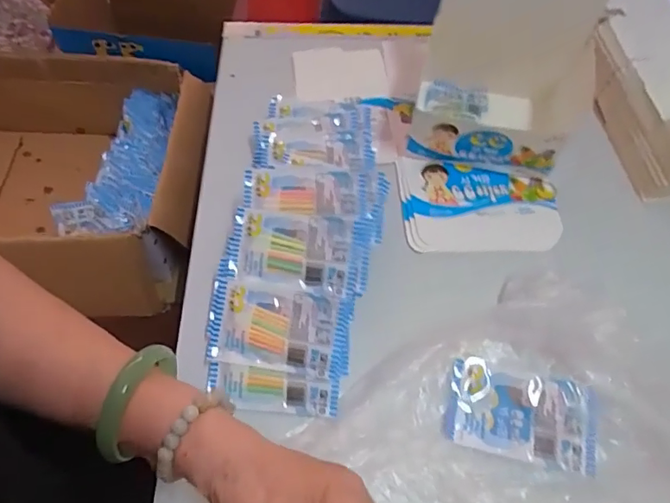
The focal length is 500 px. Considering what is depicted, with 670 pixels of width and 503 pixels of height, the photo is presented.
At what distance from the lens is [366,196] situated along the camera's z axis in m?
0.428

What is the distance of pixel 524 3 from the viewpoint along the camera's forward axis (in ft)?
1.625

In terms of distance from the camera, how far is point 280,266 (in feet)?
1.333

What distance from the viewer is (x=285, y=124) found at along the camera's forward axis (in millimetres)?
497

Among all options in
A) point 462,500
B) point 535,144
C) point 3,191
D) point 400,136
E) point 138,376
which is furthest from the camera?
point 3,191

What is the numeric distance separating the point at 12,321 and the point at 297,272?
0.204 metres

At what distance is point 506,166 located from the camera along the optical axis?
495 millimetres

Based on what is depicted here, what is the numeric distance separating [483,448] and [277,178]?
0.269m

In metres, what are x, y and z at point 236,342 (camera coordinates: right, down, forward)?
(-0.079, 0.073, 0.395)

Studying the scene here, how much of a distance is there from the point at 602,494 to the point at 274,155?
1.220 feet

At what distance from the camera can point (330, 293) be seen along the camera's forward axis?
0.403 m

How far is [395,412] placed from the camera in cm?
38.7

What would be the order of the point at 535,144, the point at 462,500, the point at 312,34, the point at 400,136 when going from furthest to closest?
the point at 312,34 → the point at 400,136 → the point at 535,144 → the point at 462,500

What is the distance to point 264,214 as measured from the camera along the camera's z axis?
416 millimetres

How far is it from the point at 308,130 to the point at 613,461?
0.369 meters

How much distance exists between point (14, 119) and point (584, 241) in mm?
868

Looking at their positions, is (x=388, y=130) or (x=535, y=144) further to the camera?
(x=388, y=130)

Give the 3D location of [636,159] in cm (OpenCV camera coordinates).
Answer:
(29.1, -8.9, 50.6)

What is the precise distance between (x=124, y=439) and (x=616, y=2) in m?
0.634

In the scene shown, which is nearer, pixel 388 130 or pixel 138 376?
pixel 138 376

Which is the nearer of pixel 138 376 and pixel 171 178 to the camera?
pixel 138 376

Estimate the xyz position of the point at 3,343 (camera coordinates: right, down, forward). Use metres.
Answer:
(-0.207, 0.057, 0.299)

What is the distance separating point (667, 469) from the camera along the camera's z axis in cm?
36.2
